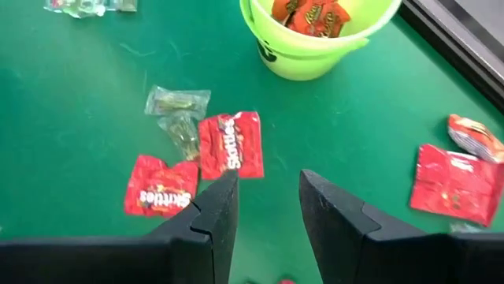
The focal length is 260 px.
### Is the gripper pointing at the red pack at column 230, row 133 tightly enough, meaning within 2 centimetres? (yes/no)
No.

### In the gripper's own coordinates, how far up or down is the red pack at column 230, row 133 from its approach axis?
45 millimetres down.

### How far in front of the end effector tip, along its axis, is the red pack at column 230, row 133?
192 millimetres.

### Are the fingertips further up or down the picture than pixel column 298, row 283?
Up.

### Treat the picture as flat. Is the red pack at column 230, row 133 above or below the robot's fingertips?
Above.

